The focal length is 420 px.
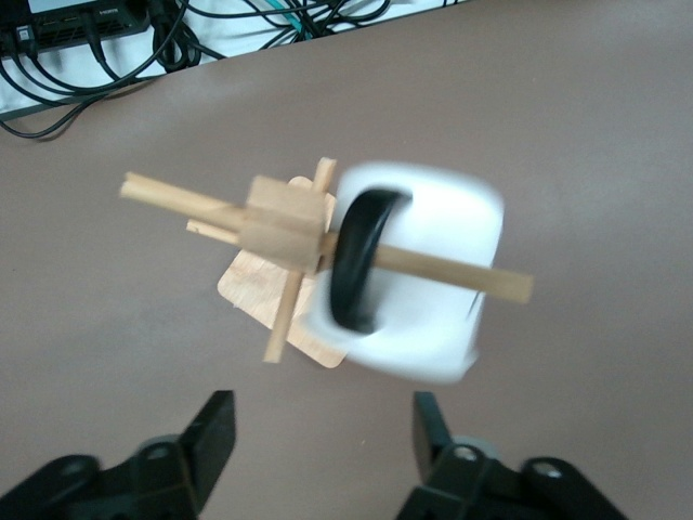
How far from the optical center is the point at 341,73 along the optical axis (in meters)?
0.490

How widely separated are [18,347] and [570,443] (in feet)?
2.045

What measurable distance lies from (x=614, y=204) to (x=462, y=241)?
16.00 inches

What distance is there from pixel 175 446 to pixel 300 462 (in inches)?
15.00

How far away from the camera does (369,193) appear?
0.543 ft

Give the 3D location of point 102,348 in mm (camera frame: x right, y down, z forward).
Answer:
(-273, 92, 458)

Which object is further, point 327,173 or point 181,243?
point 181,243

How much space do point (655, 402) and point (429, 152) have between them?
15.40 inches

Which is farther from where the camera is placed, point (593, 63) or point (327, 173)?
point (593, 63)

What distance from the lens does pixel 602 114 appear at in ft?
1.648

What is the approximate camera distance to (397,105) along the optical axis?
491 millimetres

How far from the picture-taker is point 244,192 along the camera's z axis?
1.563 ft

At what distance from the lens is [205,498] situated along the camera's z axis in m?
0.127

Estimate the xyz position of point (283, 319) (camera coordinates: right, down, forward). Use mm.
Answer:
(-38, 31, 241)

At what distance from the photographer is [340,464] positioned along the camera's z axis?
0.462m

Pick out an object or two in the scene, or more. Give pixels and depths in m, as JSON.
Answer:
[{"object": "hanging cup", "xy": [422, 320], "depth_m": 0.190}]

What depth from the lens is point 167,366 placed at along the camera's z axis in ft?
1.510

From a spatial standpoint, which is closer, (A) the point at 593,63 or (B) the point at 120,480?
(B) the point at 120,480
